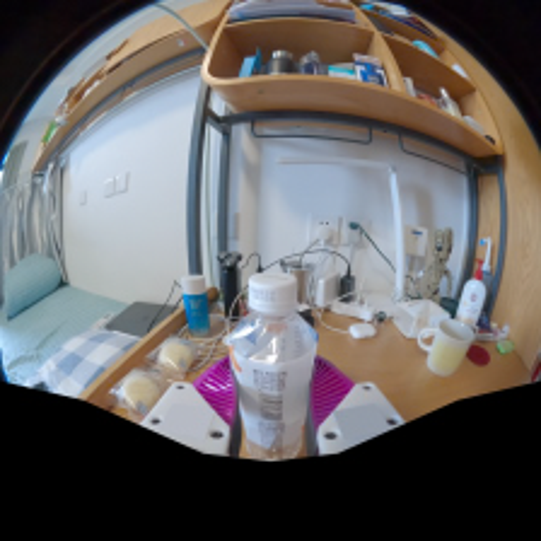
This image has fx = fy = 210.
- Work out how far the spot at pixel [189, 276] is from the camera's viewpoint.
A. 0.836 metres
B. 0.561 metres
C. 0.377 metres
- C
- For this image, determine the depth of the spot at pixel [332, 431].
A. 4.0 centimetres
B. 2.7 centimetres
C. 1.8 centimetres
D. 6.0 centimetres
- D
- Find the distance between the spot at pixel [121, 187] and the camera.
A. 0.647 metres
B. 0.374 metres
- A
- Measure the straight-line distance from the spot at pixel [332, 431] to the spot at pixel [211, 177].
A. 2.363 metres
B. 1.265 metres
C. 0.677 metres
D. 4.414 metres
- C
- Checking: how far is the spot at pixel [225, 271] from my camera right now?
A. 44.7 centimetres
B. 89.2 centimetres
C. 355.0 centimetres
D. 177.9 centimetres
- A
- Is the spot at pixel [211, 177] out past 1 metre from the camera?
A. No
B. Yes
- A
